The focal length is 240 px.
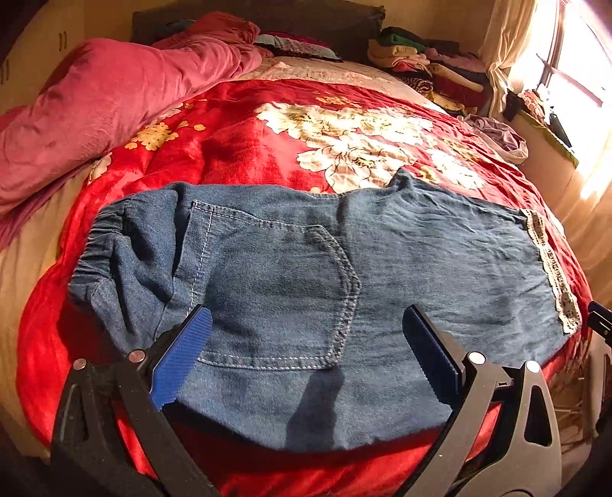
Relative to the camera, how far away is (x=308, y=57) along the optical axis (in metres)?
1.192

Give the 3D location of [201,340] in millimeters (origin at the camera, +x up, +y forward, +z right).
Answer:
(-43, 92, -46)

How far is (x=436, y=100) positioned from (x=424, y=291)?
1781 millimetres

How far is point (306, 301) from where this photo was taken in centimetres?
13.7

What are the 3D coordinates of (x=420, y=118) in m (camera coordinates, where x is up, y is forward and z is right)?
(0.306, 0.468, 0.283)

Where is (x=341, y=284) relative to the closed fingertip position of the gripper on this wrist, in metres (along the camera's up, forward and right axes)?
(0.009, 0.015, 0.023)

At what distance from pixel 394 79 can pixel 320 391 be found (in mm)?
1484

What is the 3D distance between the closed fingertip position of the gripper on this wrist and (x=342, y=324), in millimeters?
26

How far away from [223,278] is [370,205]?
127mm

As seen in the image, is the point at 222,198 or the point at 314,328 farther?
the point at 222,198

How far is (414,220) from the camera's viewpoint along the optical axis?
0.630 feet

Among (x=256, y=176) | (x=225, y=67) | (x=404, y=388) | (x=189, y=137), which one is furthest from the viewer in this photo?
(x=225, y=67)

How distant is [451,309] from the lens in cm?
14.6

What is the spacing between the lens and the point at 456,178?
29.8cm

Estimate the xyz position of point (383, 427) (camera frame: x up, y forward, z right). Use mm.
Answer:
(-103, 96, 44)

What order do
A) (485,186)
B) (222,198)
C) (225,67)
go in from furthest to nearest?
(225,67) > (485,186) > (222,198)

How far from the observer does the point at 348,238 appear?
0.533 feet

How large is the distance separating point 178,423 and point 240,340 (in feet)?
0.207

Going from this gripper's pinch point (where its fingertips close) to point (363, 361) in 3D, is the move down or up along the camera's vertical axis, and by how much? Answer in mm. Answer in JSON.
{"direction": "down", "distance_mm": 32}

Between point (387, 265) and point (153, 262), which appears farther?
point (387, 265)

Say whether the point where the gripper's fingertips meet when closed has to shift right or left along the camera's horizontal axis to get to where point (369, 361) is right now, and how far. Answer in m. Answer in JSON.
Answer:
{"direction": "right", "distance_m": 0.037}

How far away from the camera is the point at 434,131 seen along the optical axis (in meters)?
0.436

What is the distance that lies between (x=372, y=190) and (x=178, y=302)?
181mm

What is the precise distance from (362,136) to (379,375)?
1.008 ft

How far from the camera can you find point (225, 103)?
372 mm

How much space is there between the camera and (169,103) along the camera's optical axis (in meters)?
0.356
